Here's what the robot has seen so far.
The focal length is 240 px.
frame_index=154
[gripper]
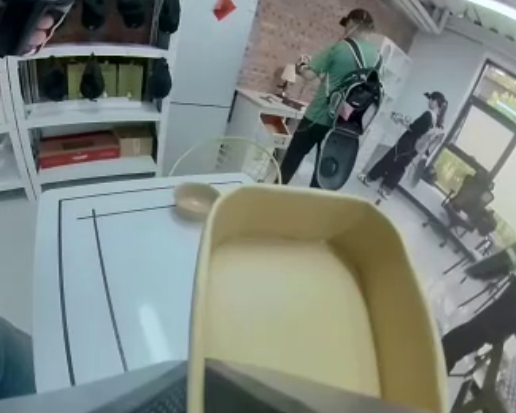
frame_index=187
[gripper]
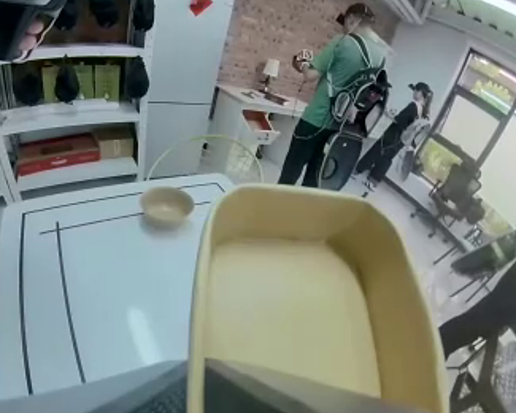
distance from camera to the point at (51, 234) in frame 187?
approx. 36cm

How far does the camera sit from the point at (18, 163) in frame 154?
approx. 110cm

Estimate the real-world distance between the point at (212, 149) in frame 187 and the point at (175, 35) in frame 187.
approx. 123cm

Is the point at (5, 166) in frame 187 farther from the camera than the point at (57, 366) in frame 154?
yes

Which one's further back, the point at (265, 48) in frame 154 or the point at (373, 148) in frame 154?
the point at (373, 148) in frame 154

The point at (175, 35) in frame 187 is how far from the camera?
approx. 134cm

